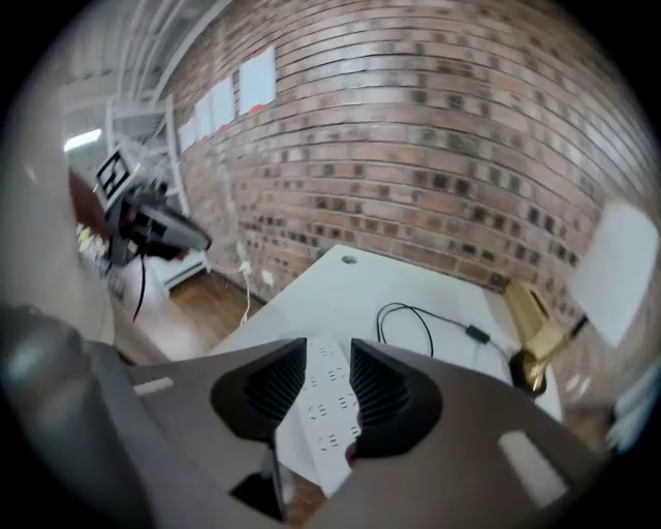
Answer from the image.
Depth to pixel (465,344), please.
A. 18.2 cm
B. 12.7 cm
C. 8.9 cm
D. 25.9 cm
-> D. 25.9 cm
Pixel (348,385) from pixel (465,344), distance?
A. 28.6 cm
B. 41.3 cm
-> A. 28.6 cm
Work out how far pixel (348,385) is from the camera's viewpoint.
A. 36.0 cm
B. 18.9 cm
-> B. 18.9 cm
